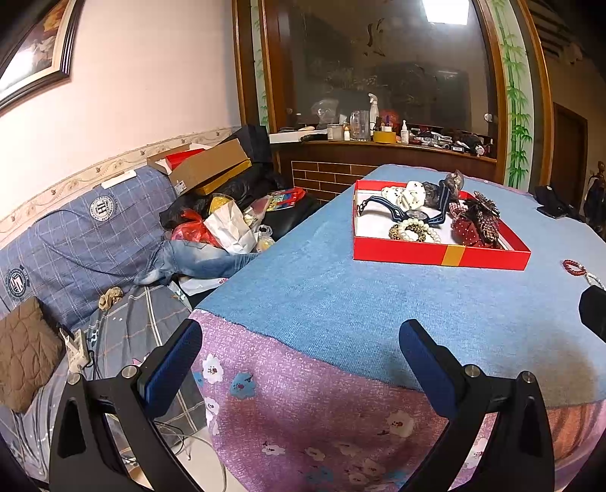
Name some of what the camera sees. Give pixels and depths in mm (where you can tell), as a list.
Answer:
- red tray [439, 256]: 240 mm
- blue checked sofa [76, 235]
- red bead bracelet [573, 267]

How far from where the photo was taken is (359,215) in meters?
0.37

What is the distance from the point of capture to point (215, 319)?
203 millimetres

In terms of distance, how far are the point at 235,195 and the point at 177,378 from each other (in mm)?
1004

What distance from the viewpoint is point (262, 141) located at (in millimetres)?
1301

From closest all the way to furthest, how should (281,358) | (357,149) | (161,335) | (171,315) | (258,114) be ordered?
(281,358) < (161,335) < (171,315) < (357,149) < (258,114)

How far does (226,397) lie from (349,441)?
0.10 metres

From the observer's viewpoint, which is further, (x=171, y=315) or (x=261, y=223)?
(x=261, y=223)

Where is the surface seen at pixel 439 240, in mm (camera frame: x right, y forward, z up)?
(190, 280, 17)

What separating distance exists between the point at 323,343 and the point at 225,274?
28.40 inches

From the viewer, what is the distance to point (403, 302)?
20.4cm

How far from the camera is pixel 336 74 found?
3.370 feet

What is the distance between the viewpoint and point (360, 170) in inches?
41.18

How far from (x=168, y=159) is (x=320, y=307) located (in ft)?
3.94

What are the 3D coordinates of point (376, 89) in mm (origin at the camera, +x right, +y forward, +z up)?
(397, 957, 862)

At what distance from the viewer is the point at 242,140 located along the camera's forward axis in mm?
1286

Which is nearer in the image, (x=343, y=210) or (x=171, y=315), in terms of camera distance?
(x=343, y=210)

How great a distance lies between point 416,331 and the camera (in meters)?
0.09
